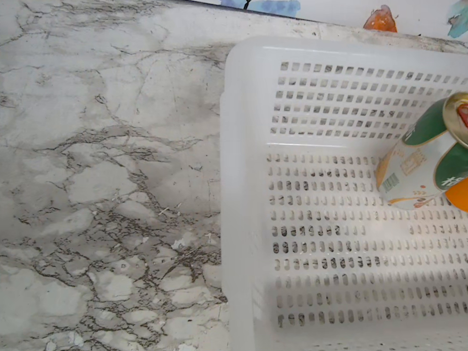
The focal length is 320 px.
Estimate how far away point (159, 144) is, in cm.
32.8
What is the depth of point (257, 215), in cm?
31.0
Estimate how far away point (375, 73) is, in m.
0.299
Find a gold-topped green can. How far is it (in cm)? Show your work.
Location: (454, 138)
Edge pixels: (417, 121), (457, 182)
Apparent size = √((457 − 417)² + (182 − 121)²) = 73 px
Physical size ≈ 5.9 cm
Depth = focal length × physical size ÷ apparent size = 320 × 5.9 ÷ 73 = 25.9 cm
